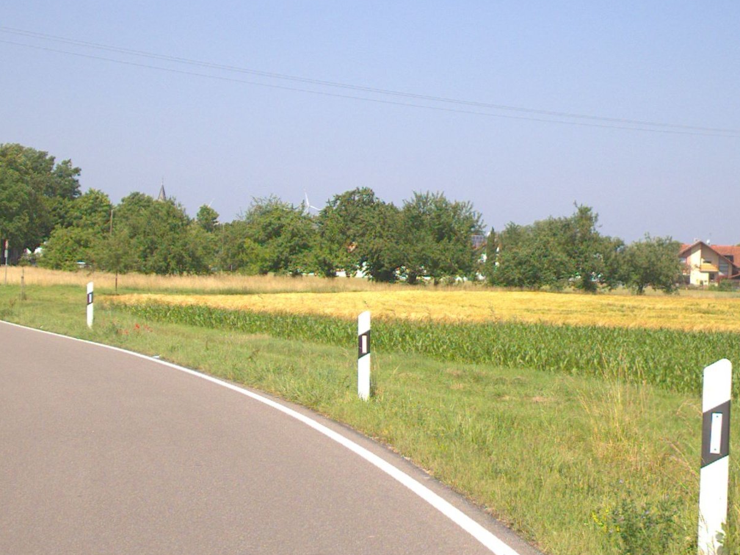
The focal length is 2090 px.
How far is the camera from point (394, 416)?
19864 millimetres

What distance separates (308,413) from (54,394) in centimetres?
433

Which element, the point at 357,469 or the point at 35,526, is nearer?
the point at 35,526

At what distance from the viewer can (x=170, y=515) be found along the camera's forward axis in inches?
503

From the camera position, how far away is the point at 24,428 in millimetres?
19510

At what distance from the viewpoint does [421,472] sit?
15.4 metres

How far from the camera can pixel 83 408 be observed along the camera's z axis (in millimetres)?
22345

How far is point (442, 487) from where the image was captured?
47.0ft

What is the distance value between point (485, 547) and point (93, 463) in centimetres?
558

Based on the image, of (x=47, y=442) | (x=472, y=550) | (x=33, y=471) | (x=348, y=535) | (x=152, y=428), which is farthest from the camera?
(x=152, y=428)

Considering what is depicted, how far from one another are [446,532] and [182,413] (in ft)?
32.7

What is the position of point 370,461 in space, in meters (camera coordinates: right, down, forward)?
(0.01, 1.42, 16.23)

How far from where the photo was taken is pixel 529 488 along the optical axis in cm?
1418

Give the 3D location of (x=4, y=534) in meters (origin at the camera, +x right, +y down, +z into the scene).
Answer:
(-2.08, 1.45, 11.89)

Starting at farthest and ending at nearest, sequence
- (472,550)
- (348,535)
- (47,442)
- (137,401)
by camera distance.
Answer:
(137,401), (47,442), (348,535), (472,550)

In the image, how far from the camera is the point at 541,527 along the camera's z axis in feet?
39.3

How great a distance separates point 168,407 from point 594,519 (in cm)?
1083

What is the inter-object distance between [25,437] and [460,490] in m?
5.80

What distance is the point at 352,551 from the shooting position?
1107 centimetres

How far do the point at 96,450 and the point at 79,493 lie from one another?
133 inches

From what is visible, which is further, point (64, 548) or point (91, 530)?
point (91, 530)

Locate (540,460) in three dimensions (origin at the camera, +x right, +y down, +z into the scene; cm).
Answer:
(138, 147, 1691)

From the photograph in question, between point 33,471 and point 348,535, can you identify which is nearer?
point 348,535
